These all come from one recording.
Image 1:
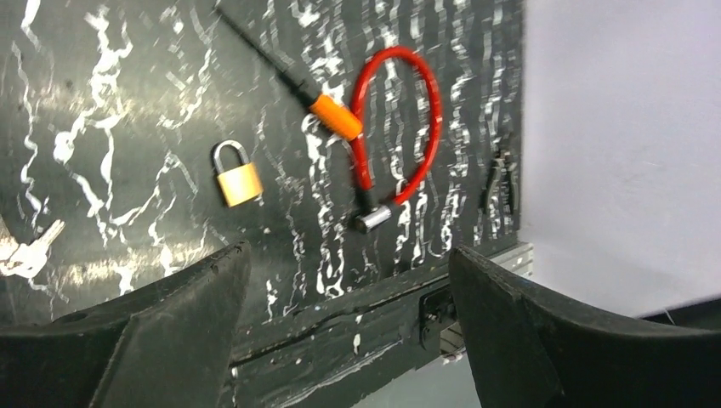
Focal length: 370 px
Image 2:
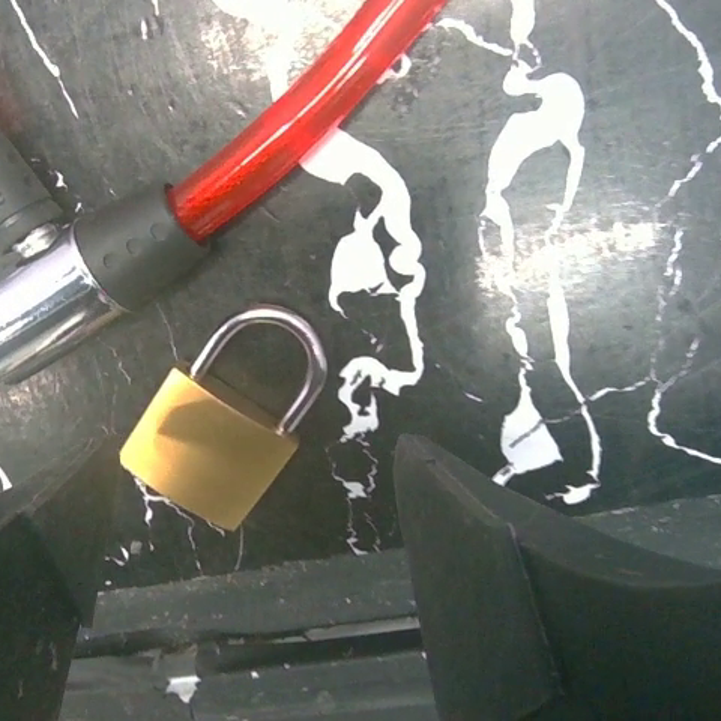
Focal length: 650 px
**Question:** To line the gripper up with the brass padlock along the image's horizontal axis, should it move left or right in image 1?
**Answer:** Left

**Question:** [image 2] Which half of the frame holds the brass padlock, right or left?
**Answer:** Left

